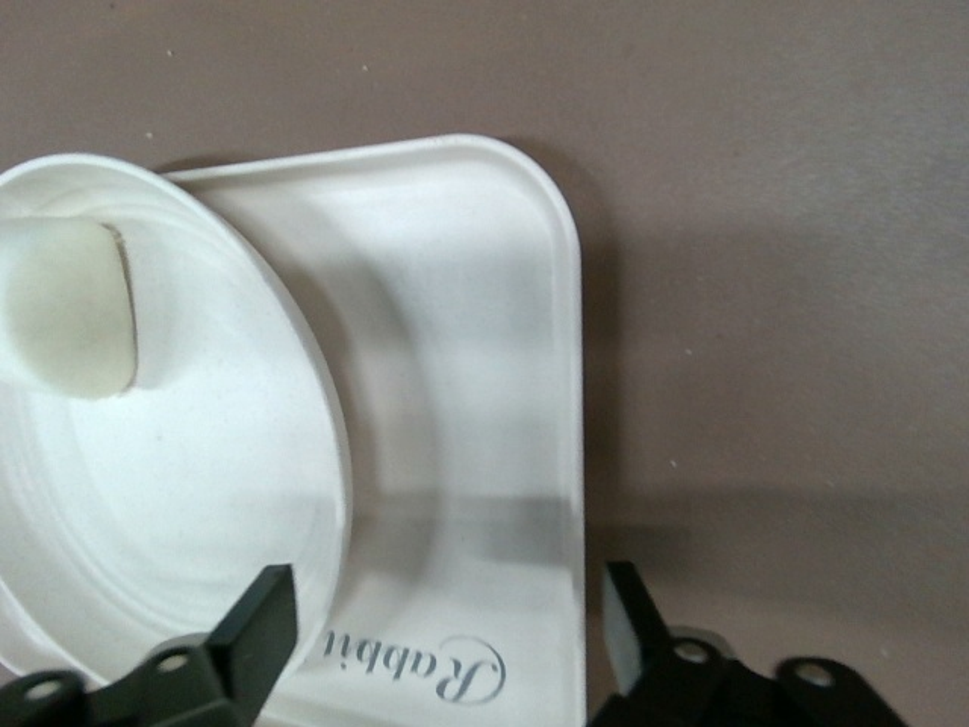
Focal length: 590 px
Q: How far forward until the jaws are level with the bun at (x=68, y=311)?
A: 4.2 centimeters.
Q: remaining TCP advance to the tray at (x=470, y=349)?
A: 1.9 centimeters.
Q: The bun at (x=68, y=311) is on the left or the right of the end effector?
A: Left.
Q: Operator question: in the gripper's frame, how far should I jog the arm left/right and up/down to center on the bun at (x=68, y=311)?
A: Left by 13.0 centimeters, up by 7.4 centimeters.
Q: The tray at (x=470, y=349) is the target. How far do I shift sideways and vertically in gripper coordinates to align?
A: Right by 0.6 centimeters, up by 6.3 centimeters.
